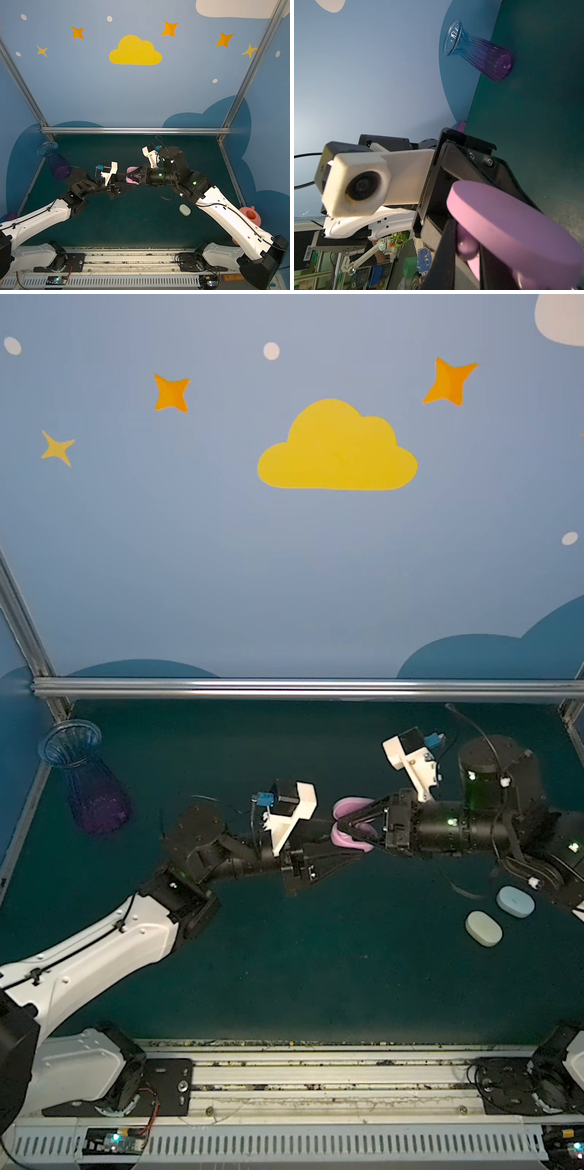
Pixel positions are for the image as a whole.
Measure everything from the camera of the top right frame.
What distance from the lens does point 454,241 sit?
79 mm

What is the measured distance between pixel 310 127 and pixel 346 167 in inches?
24.87

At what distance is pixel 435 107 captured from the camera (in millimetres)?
709

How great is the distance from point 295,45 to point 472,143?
2.067ft

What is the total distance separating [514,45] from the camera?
510 millimetres

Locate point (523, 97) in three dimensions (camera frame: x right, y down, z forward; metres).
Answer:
(0.253, -0.132, 0.452)

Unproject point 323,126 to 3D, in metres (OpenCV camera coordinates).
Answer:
(-0.390, -0.062, 0.615)

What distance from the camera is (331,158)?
0.11 meters

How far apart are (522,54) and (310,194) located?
844 millimetres

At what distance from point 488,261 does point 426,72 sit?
0.67 meters

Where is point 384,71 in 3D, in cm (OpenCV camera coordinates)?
(-19.3, -25.1, 60.9)

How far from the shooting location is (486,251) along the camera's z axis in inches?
2.71

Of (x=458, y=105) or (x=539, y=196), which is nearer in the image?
(x=539, y=196)

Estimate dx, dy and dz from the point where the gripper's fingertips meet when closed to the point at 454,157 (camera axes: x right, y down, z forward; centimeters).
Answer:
(-0.1, -3.6, 3.1)

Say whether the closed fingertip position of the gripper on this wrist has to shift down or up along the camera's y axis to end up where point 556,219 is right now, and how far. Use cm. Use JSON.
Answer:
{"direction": "down", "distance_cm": 10.6}

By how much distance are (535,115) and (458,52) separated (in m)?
0.27

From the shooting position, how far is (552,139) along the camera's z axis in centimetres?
35.7

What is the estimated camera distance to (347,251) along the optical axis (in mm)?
388

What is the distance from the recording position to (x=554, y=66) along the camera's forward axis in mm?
374

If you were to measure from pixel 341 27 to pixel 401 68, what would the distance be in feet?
0.65

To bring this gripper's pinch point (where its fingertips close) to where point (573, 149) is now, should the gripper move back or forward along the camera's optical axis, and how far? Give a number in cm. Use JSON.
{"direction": "forward", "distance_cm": 21.6}

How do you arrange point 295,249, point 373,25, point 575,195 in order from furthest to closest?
point 295,249, point 373,25, point 575,195

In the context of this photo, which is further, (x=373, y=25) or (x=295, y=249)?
(x=295, y=249)

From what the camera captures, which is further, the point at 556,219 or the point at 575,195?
the point at 556,219

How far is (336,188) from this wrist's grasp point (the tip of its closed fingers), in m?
0.07

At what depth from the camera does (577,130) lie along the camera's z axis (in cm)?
31.0

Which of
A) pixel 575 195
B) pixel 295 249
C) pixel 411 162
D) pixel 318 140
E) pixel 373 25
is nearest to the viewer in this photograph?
pixel 411 162
